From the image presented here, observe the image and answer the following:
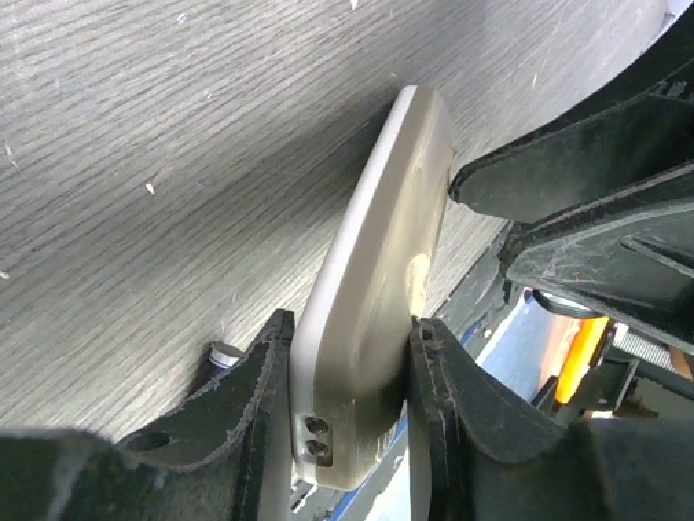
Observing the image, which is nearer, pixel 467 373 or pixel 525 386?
pixel 467 373

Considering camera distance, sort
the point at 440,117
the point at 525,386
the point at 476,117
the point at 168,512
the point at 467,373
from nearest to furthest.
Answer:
the point at 168,512
the point at 467,373
the point at 440,117
the point at 476,117
the point at 525,386

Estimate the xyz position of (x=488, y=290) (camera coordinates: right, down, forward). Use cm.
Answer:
(9.6, 2.0, 39.6)

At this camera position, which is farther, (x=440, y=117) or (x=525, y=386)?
(x=525, y=386)

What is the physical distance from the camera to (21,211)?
11.1cm

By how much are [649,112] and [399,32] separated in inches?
3.54

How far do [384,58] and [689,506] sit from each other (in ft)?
0.583

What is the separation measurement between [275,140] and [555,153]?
98 mm

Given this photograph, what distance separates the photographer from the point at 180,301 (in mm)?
156

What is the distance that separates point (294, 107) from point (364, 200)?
0.120ft

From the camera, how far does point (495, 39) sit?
25.6 centimetres

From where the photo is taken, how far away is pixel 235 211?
6.29 inches

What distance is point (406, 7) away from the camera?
18.9cm

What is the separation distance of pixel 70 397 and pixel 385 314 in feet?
0.247

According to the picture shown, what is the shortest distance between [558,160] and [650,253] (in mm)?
47

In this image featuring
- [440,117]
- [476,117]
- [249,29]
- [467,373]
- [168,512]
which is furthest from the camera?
[476,117]

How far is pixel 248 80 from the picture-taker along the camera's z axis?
145 millimetres

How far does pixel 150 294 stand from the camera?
0.146m

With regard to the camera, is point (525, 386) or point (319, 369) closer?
point (319, 369)

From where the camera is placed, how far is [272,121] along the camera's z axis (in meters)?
0.158

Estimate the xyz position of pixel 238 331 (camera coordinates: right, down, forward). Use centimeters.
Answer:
(-3.3, 2.2, 18.2)

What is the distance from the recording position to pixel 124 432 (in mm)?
157

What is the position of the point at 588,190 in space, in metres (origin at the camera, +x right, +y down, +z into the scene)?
(0.089, -0.026, 0.215)
